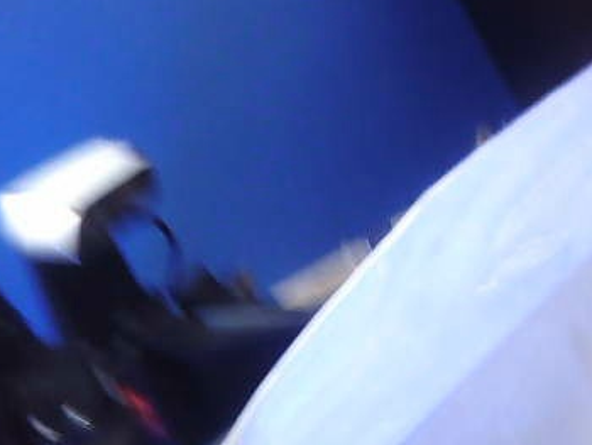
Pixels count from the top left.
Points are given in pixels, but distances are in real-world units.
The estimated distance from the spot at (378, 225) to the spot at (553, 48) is 323 mm.
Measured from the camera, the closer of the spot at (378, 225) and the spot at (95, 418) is the spot at (95, 418).
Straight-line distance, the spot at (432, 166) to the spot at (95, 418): 503 mm.
